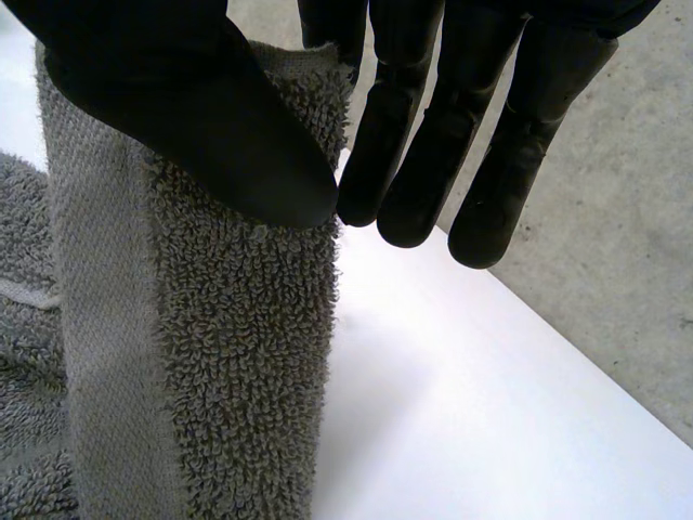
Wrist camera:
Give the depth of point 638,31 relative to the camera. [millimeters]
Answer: 471 millimeters
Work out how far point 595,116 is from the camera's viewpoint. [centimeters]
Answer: 50.4 centimeters
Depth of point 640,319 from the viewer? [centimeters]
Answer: 50.4 centimeters
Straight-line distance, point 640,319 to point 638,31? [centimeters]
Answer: 32.8 centimeters
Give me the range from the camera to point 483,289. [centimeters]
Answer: 53.0 centimeters
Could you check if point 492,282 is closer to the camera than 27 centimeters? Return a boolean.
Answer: False
